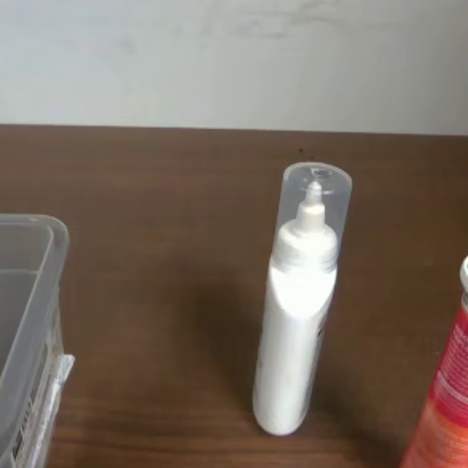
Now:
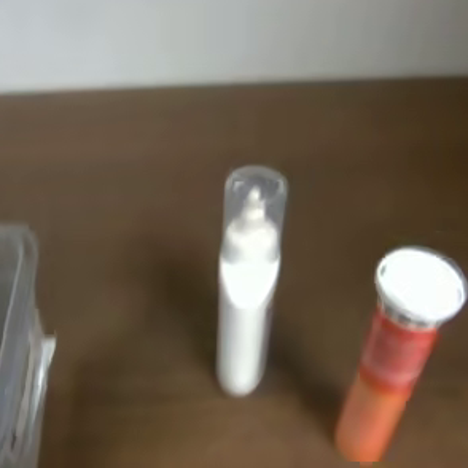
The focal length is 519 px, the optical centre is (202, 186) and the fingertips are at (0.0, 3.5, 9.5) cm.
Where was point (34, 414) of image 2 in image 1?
[43, 429]
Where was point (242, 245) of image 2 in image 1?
[298, 246]
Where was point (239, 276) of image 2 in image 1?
[290, 285]
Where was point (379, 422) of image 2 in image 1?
[458, 462]
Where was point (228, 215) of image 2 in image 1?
[281, 217]
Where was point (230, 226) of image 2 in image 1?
[283, 227]
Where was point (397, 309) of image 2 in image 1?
out of view
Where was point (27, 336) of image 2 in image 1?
[46, 335]
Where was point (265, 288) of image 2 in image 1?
[319, 300]
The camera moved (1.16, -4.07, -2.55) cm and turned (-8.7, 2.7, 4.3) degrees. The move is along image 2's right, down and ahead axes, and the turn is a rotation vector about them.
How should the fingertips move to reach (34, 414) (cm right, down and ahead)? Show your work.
Same point in image 1: (43, 429)
Lens distortion: small
With the camera's turn undone = (43, 429) rotated by (8.7, -2.7, -4.3) degrees = (41, 353)
Disparity in y = 353 − 414 = -61 px
Pixels from centre = 353 − 186 = 167 px
Depth = (focal length × move down − pixels from centre × move ahead) / disparity = (519 × (-4.07) − 167 × (-2.55)) / (-61) = (-2112.33 − (-425.85)) / (-61) = -1686.48 / (-61) = 27.6 cm
Right of the camera ≈ -9.0 cm
Down from the camera ≈ 12.2 cm
From the fingertips = (right, down, depth) − fingertips = (-9.0, 12.2, 27.6) − (0.0, 3.5, 9.5) = (-9.0, 8.7, 18.1) cm
Between the fingers? no
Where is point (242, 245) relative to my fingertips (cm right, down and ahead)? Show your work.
Same point in image 1: (298, 246)
Lens distortion: small
With the camera's turn undone = (298, 246) rotated by (8.7, -2.7, -4.3) degrees = (274, 160)
Disparity in y = 160 − 245 = -85 px
Pixels from centre = 160 − 186 = -26 px
Depth = (focal length × move down − pixels from centre × move ahead) / disparity = (519 × (-4.07) − (-26) × (-2.55)) / (-85) = (-2112.33 − 66.3) / (-85) = -2178.63 / (-85) = 25.6 cm
Right of the camera = (x − centre x) × depth / focal length = (242 − 202) × 25.6 / 519 = 2.0 cm
Down from the camera = (y − centre y) × depth / focal length = (245 − 186) × 25.6 / 519 = 2.9 cm
From the fingertips = (right, down, depth) − fingertips = (2.0, 2.9, 25.6) − (0.0, 3.5, 9.5) = (2.0, -0.6, 16.1) cm
Between the fingers? no
